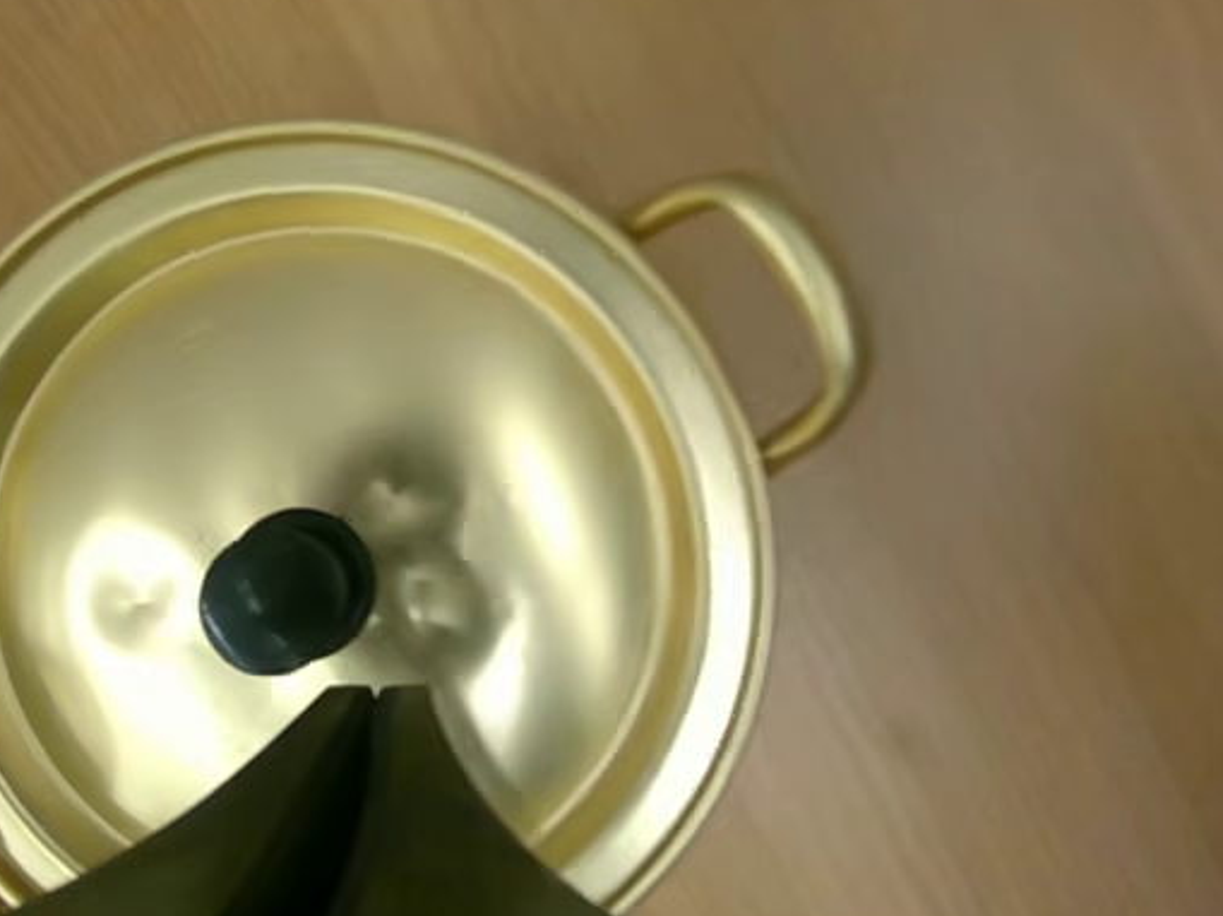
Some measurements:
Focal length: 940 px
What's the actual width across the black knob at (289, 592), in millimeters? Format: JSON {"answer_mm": 31}
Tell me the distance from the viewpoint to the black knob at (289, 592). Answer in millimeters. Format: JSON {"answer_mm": 146}
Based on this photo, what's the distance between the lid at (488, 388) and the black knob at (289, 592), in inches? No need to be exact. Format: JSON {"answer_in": 2}
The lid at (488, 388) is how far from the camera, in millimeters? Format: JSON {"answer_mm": 175}
